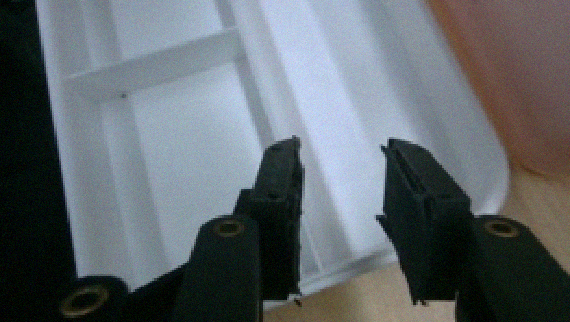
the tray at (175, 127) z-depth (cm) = 17.5
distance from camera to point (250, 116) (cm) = 17.3
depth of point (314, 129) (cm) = 16.9
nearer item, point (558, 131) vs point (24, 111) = point (558, 131)
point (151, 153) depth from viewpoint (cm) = 17.3
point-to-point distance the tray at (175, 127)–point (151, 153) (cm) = 1.6
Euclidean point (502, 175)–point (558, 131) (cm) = 3.0
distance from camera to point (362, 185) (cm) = 16.1
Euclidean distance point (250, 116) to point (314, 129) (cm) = 3.1
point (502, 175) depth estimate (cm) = 13.0
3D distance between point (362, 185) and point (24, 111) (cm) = 16.7
